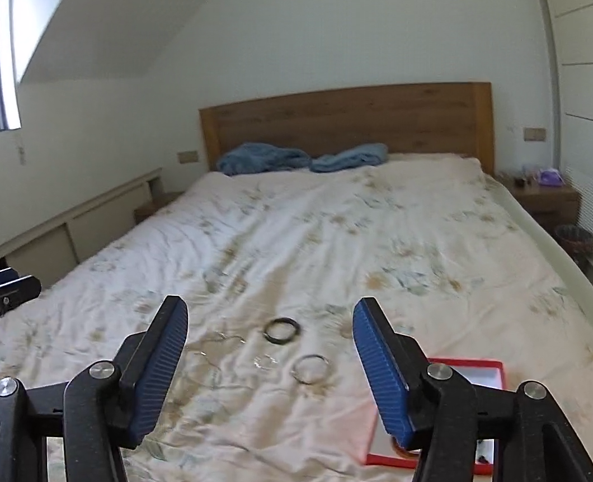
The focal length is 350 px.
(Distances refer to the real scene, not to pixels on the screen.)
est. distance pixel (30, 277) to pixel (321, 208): 1.22 meters
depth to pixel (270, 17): 1.83 meters
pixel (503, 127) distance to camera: 1.79 meters
